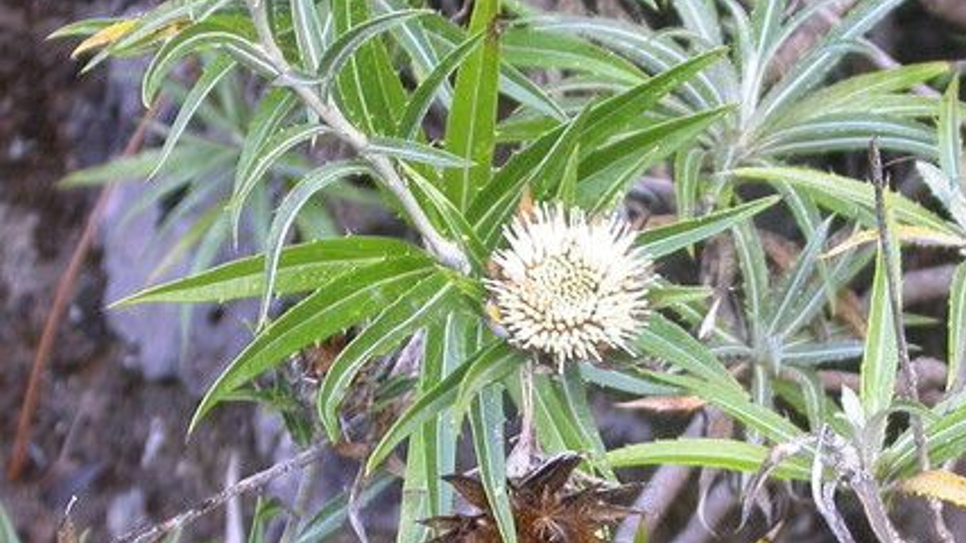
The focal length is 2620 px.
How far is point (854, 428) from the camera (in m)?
0.391
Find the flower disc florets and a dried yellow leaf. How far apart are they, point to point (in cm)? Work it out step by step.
Flower disc florets: pixel (568, 283), depth ≈ 37.6 cm
Dried yellow leaf: pixel (962, 496), depth ≈ 38.7 cm
Gap in the image plane ≈ 6.5 cm
Depth gap = 38.7 − 37.6 = 1.1 cm
Total distance = √(gap in the image plane² + depth gap²) = √(6.5² + 1.1²) = 6.6 cm
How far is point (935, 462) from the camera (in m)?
0.399
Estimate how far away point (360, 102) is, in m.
0.403
